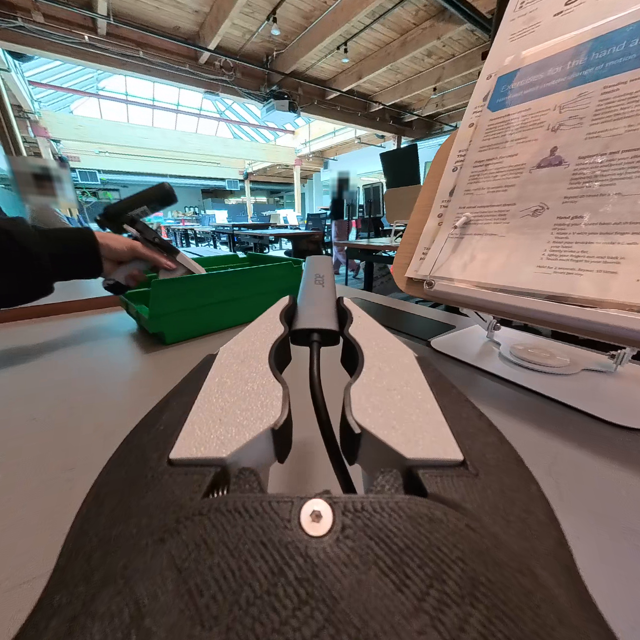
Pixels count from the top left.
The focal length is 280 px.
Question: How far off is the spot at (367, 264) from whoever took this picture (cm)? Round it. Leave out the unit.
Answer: 262

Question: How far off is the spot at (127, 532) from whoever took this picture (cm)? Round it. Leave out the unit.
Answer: 5

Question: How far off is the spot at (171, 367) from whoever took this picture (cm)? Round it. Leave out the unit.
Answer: 36

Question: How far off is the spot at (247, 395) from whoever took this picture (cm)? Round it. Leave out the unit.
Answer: 8

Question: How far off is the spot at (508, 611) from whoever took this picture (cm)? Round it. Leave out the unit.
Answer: 4

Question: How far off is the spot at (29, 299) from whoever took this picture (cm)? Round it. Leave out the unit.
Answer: 36

